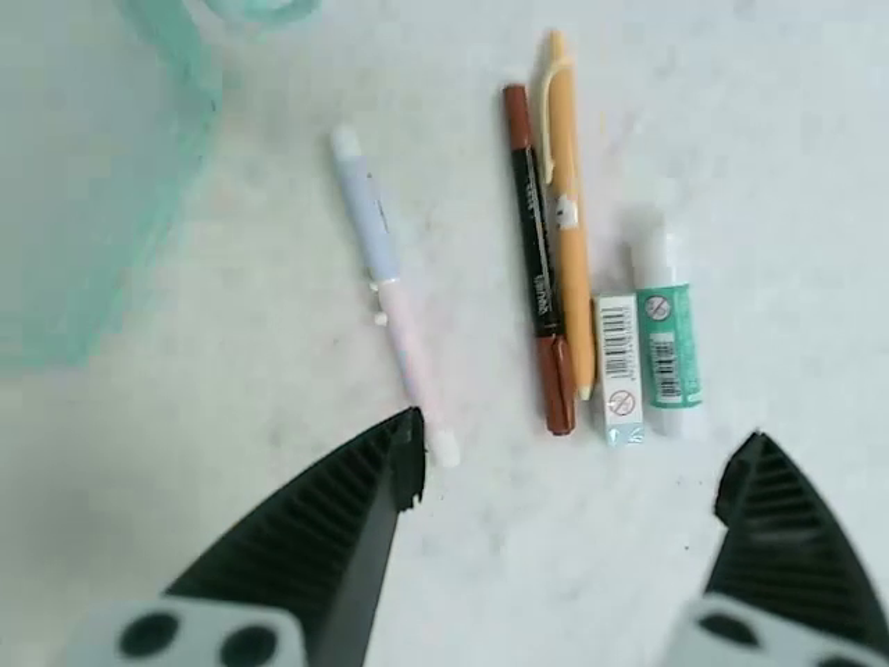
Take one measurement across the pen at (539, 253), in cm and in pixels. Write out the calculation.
Real size ≈ 13.8 cm
Endpoints: (516, 86), (564, 434)
Apparent size = √((564 − 516)² + (434 − 86)²) = 351 px
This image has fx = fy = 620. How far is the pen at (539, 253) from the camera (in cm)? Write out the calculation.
Distance = focal length × real size / apparent size = 620 × 13.8 / 351 = 24.4 cm
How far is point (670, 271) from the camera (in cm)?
25.2
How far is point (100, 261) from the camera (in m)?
0.25
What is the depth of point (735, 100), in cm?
25.6
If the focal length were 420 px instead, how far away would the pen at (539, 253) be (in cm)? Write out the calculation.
Distance = focal length × real size / apparent size = 420 × 13.8 / 351 = 16.5 cm
